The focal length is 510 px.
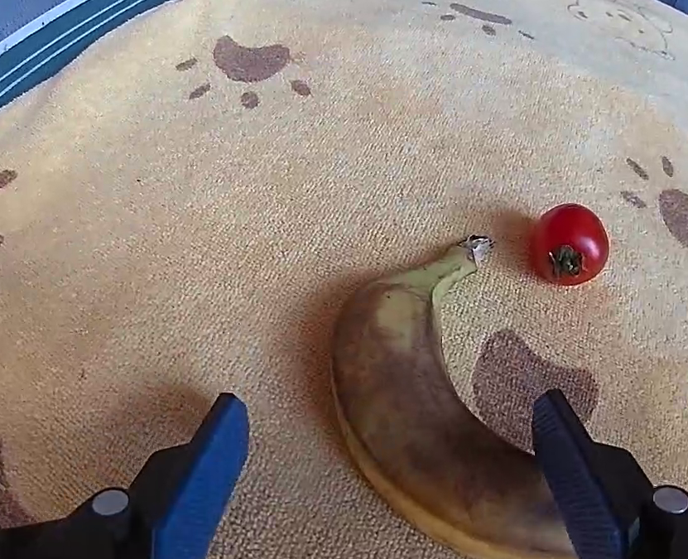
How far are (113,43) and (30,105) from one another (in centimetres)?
5.4

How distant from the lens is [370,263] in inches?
6.64

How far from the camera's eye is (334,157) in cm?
19.7

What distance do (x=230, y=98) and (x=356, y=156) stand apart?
65mm

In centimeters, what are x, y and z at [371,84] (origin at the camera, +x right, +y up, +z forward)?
(1.2, 9.2, 23.0)

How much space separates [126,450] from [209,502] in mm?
42

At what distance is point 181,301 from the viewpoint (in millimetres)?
151

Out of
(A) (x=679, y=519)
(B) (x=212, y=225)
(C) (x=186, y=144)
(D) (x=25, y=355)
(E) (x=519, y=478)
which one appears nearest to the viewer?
(A) (x=679, y=519)

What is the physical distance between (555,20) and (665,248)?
21.2 centimetres

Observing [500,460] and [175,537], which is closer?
[175,537]

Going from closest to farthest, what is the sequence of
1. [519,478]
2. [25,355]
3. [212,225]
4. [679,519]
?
[679,519]
[519,478]
[25,355]
[212,225]

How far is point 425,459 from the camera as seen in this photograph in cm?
10.8

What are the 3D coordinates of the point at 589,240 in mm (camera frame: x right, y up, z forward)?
(82, 13, 157)

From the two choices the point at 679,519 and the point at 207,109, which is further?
the point at 207,109

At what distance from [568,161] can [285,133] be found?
0.128 metres

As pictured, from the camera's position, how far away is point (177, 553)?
0.244ft

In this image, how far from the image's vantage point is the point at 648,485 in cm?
7.4

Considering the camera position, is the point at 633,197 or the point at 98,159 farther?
the point at 633,197

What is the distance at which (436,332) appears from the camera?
0.444ft

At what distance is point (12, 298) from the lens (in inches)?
5.51

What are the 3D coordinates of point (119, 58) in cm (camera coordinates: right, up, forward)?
(-10.9, 10.4, 21.0)

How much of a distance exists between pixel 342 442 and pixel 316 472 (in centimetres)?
1.1

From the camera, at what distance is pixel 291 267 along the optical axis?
0.164 m
